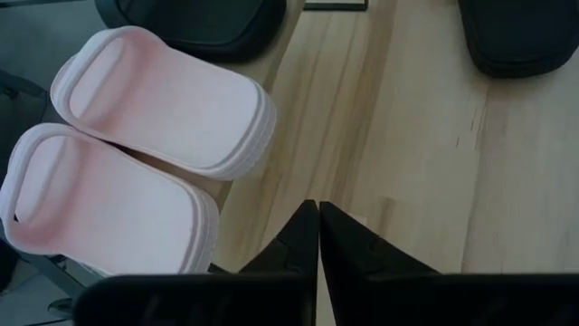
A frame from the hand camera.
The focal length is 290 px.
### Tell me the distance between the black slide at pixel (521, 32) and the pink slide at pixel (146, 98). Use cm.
About 35.6 cm.

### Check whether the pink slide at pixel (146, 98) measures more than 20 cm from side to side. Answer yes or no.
No.

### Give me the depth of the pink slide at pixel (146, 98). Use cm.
About 24.0 cm.

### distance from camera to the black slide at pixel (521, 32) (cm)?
About 28.4 cm.

